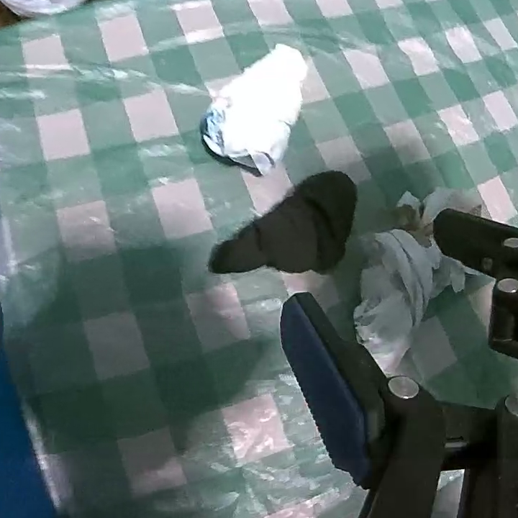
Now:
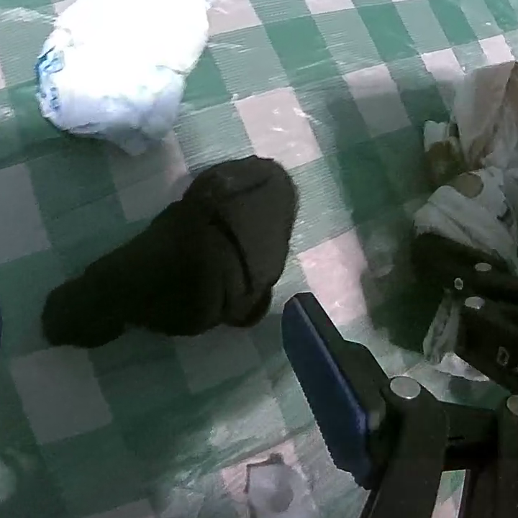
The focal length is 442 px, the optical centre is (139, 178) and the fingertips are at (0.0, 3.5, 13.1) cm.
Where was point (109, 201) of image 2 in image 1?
[245, 200]
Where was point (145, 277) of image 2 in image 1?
[276, 232]
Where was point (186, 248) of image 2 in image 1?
[295, 220]
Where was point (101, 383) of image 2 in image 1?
[242, 310]
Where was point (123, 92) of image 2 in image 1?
[261, 134]
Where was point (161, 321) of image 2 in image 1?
[281, 263]
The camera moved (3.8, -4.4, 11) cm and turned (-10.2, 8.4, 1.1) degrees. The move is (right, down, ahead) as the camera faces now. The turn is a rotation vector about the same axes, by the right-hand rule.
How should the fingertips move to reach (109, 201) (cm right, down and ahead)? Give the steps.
Same point in image 1: (245, 200)
Lens distortion: small
With the camera's turn undone = (245, 200) rotated by (10.2, -8.4, -1.1) degrees = (178, 120)
Parallax in y = 120 - 201 = -81 px
Pixels from centre = 120 - 178 = -58 px
Depth = (focal length * move down - pixels from centre * move ahead) / parallax = (442 * (-4.4) - (-58) * 11) / (-81) = (-1944.8 - (-638)) / (-81) = -1306.8 / (-81) = 16.1 cm
Right of the camera = (x - centre x) * depth / focal length = (109 - 139) * 16.1 / 442 = -1.1 cm
Down from the camera = (y - centre y) * depth / focal length = (201 - 178) * 16.1 / 442 = 0.8 cm
From the fingertips = (right, down, depth) - fingertips = (-1.1, 0.8, 16.1) - (0.0, 3.5, 13.1) = (-1.1, -2.7, 3.0) cm
Between the fingers? no
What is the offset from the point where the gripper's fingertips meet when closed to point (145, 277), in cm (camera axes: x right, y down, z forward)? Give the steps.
Same point in image 1: (276, 232)
Lens distortion: small
With the camera's turn undone = (276, 232) rotated by (10.2, -8.4, -1.1) degrees = (207, 150)
Parallax in y = 150 - 277 = -127 px
Pixels from centre = 150 - 178 = -28 px
Depth = (focal length * move down - pixels from centre * move ahead) / parallax = (442 * (-4.4) - (-28) * 11) / (-127) = (-1944.8 - (-308)) / (-127) = -1636.8 / (-127) = 12.9 cm
Right of the camera = (x - centre x) * depth / focal length = (145 - 139) * 12.9 / 442 = 0.2 cm
Down from the camera = (y - centre y) * depth / focal length = (277 - 178) * 12.9 / 442 = 2.9 cm
From the fingertips = (right, down, depth) - fingertips = (0.2, 2.9, 12.9) - (0.0, 3.5, 13.1) = (0.2, -0.6, -0.2) cm
Between the fingers? yes
